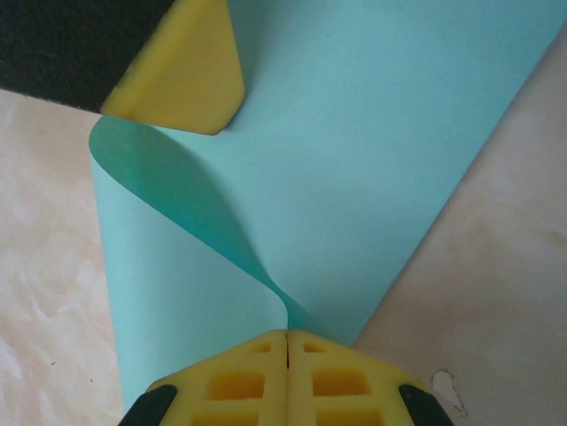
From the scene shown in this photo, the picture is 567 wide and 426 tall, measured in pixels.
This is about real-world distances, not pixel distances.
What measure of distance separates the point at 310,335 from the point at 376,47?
7.6 cm

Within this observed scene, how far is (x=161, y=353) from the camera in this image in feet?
0.339

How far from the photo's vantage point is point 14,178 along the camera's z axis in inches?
4.86

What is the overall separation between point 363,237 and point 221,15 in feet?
0.197

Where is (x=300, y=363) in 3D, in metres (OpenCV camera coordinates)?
(0.004, 0.030, 0.072)

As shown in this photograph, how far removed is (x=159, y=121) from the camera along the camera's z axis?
0.074 meters

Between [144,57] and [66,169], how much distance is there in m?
0.074

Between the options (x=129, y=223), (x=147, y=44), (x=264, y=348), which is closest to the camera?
(x=147, y=44)

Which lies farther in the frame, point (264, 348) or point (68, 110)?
point (68, 110)

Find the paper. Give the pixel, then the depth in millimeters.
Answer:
[372,132], 91 millimeters

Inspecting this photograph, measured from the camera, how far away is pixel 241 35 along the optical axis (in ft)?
0.330

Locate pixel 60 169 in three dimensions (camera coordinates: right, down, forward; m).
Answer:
(-0.076, -0.016, 0.118)

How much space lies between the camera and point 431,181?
8.7 centimetres

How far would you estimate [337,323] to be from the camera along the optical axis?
9.2 cm

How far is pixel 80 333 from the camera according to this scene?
115mm

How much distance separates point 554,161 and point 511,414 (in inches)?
2.37

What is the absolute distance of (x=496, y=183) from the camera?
3.27 inches

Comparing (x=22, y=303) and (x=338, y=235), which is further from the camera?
(x=22, y=303)
